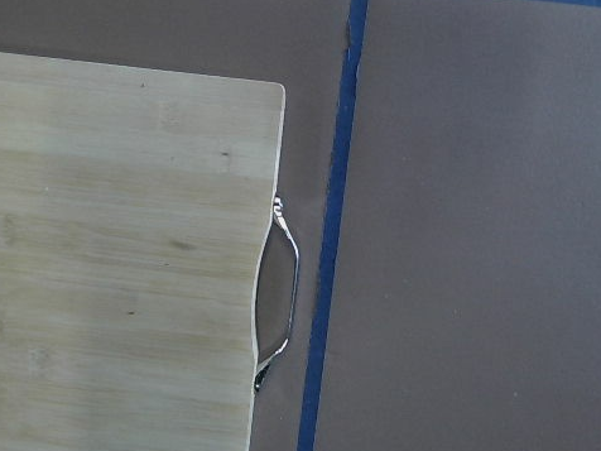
The distance between the lens and the metal handle at (296,273) is 35.8cm.
Point (144,269) is at a depth of 35.1cm.
Straight-line distance, point (126,348) to the metal handle at (296,273): 11.1cm.
The distance from the camera to point (230,168) is 34.5cm.
Measured point to point, point (144,269) and point (157,216) are 3.3cm apart.
The estimated depth of point (67,97) from the camera is 34.6cm.
Point (518,313) has a depth from the camera of 35.7cm.
